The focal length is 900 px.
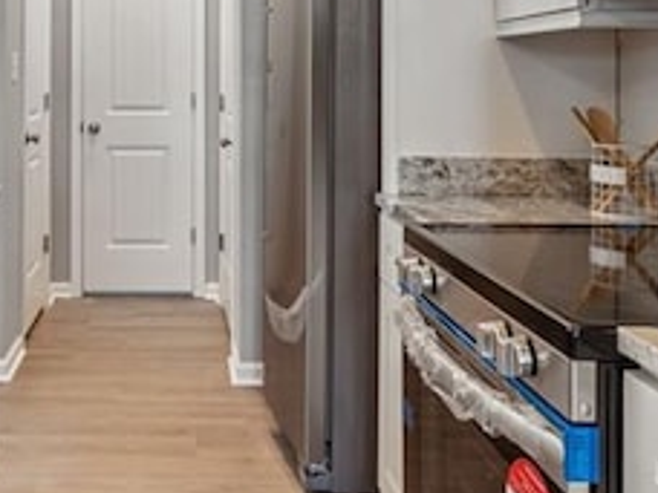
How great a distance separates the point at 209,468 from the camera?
2.98 meters

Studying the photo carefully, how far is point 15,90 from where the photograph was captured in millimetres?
3703

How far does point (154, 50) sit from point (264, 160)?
1.97 metres

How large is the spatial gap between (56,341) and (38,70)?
136 centimetres

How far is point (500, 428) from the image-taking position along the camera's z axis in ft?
4.62

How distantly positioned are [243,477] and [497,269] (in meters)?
1.65

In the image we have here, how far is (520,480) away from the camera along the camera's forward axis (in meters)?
1.35

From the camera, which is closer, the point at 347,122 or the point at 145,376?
the point at 347,122

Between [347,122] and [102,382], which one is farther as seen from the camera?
[102,382]

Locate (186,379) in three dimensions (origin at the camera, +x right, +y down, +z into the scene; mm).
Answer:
(-603, 540, 3801)

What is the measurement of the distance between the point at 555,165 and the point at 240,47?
5.73 ft

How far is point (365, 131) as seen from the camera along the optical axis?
8.71ft

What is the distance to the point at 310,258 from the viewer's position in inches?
109

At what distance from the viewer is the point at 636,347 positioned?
1.16 meters

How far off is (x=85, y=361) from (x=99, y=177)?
1.42 meters

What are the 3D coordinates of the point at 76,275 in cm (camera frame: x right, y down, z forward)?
(-145, 17, 510)

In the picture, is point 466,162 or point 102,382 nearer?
point 466,162

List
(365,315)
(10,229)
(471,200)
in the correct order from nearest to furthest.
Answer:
(471,200), (365,315), (10,229)

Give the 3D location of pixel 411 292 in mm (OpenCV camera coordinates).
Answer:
(153, 85, 1929)

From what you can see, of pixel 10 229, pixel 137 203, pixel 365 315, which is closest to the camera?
pixel 365 315

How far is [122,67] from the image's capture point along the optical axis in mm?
4973

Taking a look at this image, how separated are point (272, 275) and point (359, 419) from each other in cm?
62

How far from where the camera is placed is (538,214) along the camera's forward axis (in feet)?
6.84
